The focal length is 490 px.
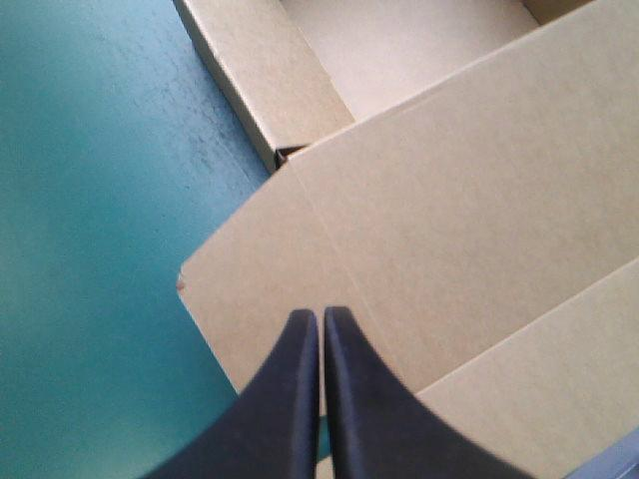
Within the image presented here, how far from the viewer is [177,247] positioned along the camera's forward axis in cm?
39.4

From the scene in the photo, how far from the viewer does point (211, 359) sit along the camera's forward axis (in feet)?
1.20

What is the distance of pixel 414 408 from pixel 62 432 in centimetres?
36.2

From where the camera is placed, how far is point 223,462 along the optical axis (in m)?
0.06

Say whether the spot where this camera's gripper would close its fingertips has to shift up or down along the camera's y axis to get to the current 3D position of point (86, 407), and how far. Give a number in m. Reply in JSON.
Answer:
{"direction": "down", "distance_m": 0.107}

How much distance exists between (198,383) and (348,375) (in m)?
0.31

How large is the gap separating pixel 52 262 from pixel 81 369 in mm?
88

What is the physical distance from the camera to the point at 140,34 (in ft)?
1.50

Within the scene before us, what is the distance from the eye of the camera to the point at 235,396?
359 mm

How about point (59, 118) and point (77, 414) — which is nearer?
point (77, 414)

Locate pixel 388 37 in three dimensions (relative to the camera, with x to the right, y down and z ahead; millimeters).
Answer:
(66, -160, 447)

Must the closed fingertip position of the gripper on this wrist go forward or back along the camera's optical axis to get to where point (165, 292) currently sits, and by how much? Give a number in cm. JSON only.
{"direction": "forward", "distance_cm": 26.3}

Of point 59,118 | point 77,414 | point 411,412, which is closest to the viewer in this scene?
point 411,412

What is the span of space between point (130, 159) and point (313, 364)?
14.55 inches

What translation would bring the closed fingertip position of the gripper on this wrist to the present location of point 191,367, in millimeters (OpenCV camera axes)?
(-93, 81, 245)

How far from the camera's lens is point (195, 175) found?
1.353 ft

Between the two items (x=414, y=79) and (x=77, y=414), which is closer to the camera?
(x=77, y=414)

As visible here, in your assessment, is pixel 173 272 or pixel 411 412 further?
pixel 173 272

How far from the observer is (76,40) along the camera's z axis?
1.495 feet

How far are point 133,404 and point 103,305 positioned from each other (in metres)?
0.08

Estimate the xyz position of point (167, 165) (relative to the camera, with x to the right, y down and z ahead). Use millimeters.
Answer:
(-125, -42, 416)

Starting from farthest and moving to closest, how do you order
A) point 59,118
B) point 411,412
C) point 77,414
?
point 59,118 > point 77,414 > point 411,412

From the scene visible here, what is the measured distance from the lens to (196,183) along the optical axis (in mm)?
410

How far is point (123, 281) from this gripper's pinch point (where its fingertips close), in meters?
0.31

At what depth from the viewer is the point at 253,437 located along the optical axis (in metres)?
0.07

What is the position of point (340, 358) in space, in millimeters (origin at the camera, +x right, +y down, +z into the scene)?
(5, 26, 91)

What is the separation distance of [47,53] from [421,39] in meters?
0.34
